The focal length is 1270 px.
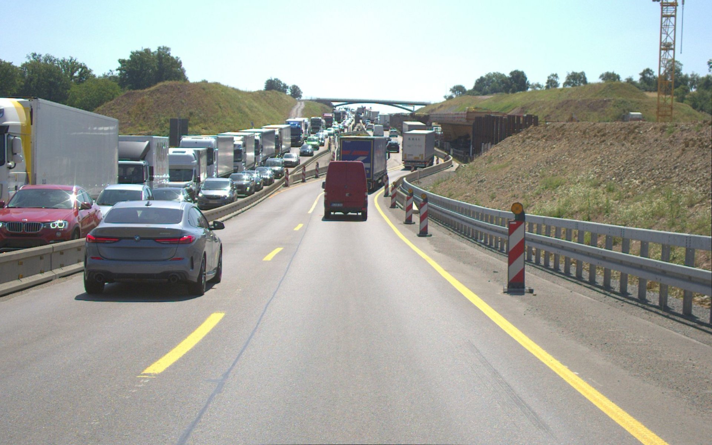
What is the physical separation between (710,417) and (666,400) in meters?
0.70

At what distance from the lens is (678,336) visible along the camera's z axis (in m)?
15.1

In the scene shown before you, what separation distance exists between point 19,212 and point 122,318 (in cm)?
1207

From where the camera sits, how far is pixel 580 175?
2467 inches

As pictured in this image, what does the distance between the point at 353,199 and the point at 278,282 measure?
3396cm

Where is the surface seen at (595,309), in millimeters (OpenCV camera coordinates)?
(3517, 1316, 18443)

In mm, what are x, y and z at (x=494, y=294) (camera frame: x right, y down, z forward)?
(2291, 1241, 20726)

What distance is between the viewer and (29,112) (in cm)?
3382

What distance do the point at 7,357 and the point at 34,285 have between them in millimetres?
7876

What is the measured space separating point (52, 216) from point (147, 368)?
1620cm

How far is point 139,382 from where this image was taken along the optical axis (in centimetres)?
1037

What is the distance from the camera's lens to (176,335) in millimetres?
13874

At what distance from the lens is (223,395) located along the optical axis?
9788 mm

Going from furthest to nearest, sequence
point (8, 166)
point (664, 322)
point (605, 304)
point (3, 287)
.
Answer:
point (8, 166) → point (605, 304) → point (3, 287) → point (664, 322)

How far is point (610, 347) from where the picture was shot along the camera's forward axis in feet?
44.8

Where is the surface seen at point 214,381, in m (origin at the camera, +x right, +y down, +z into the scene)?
(-1.16, 1.34, 10.52)

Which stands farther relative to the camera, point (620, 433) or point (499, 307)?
point (499, 307)

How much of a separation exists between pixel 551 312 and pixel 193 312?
4975mm

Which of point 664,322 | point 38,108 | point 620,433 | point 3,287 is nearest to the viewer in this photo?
point 620,433

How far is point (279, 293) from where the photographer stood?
19476 mm

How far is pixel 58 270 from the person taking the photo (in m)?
21.3

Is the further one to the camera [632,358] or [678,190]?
[678,190]

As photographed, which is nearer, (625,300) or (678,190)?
(625,300)
